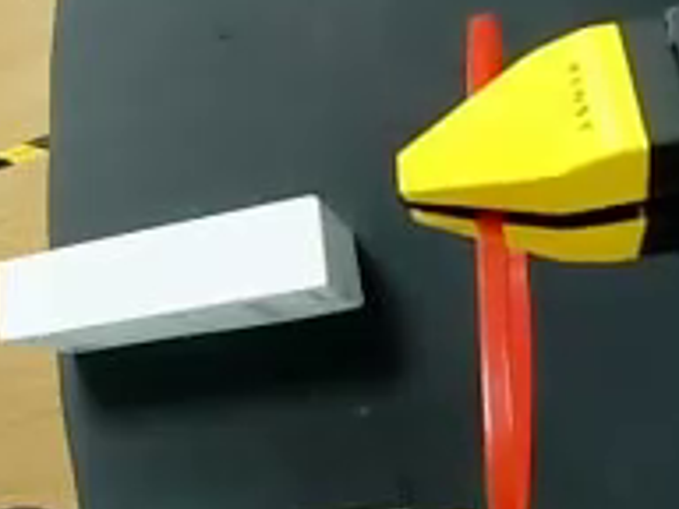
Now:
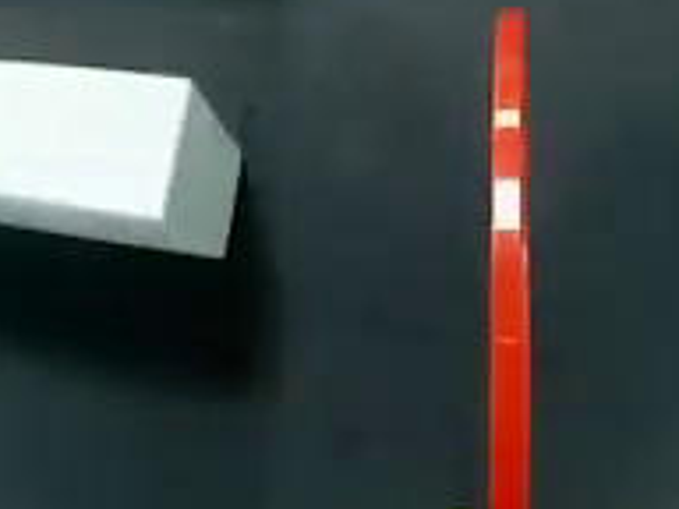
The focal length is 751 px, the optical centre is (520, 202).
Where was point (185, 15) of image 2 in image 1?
[322, 413]
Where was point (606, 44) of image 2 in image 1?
[650, 348]
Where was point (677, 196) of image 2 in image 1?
out of view
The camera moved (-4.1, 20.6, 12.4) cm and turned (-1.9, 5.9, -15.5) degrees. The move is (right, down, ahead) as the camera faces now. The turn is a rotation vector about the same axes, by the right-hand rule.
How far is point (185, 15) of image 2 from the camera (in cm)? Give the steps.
Same point in image 1: (322, 413)
Lens distortion: too large to triangulate
Estimated depth ≈ 41.4 cm
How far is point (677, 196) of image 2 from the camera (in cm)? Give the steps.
Same point in image 1: out of view, so can't triangulate
Estimated depth ≈ 43.5 cm
